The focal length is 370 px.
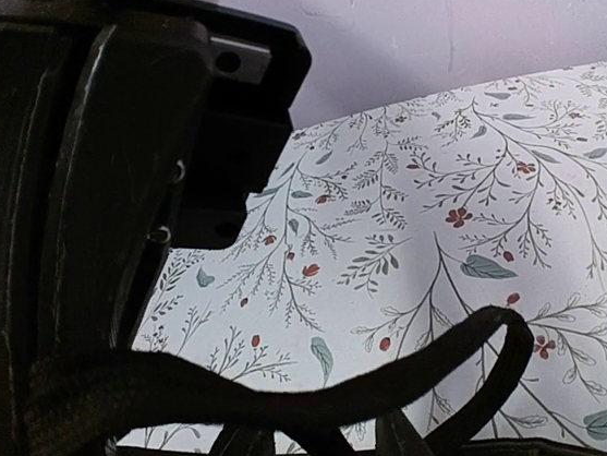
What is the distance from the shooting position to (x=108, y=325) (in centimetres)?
4.2

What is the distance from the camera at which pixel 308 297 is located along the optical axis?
0.739ft

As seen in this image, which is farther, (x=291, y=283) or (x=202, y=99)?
(x=291, y=283)

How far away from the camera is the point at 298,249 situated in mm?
266

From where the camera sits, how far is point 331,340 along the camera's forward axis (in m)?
0.194

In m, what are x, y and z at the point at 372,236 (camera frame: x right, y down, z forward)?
(0.046, 0.006, 0.248)

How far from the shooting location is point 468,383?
14.5cm

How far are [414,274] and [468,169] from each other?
11.2 centimetres

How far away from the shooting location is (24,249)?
0.128ft

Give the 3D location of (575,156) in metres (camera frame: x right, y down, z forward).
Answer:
(0.208, -0.055, 0.228)

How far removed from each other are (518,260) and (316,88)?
15.22 inches

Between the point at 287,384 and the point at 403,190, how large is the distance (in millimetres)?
168

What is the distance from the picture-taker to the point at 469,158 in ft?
0.907

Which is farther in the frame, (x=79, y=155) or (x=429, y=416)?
(x=429, y=416)

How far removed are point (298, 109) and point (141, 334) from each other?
377mm

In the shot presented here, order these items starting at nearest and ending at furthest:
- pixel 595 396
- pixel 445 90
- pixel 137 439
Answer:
pixel 595 396
pixel 137 439
pixel 445 90

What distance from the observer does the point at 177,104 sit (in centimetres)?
5.4

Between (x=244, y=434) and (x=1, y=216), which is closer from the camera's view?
(x=1, y=216)

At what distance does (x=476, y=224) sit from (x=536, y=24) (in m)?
0.383

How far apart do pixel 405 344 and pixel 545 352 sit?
0.070 meters

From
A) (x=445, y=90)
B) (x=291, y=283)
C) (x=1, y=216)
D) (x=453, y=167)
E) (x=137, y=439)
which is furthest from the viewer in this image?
(x=445, y=90)

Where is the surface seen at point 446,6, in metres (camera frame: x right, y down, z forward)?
(0.181, -0.287, 0.396)

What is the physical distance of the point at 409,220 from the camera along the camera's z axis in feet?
0.808
